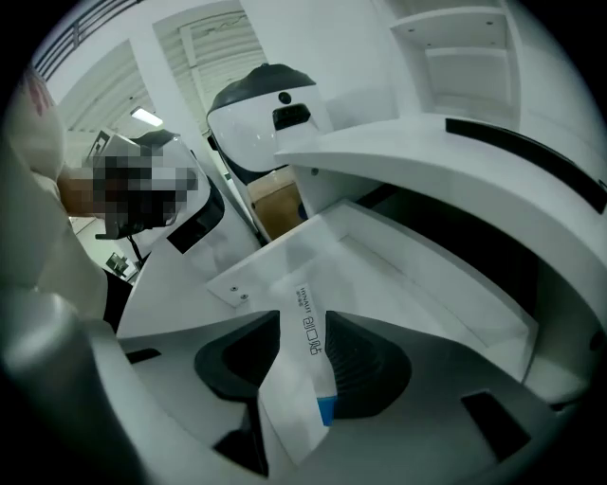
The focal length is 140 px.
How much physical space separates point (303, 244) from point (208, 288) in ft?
0.60

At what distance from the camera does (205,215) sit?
0.54 m

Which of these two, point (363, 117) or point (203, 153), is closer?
point (363, 117)

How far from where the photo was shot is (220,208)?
0.60 m

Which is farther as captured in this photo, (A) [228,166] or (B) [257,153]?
(A) [228,166]

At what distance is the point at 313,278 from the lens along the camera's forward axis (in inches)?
9.75

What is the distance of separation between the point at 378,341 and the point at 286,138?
25.03 inches

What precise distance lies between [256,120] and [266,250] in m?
0.50

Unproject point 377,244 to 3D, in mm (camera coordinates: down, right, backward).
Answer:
(5, 125, -225)

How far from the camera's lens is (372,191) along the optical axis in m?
0.32

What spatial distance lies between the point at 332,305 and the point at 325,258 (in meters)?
0.09

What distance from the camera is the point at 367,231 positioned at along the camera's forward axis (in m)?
0.23

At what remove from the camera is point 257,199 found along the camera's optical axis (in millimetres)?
315

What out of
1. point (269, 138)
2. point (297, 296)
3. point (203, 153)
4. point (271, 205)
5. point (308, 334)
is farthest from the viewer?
point (203, 153)

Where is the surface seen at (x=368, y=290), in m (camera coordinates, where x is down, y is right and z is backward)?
(0.074, 0.101, -0.202)

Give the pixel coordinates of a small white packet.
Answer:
(302, 388)

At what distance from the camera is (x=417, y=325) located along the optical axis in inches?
5.60

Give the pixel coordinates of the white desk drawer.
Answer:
(446, 283)

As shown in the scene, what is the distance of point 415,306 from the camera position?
15.9cm
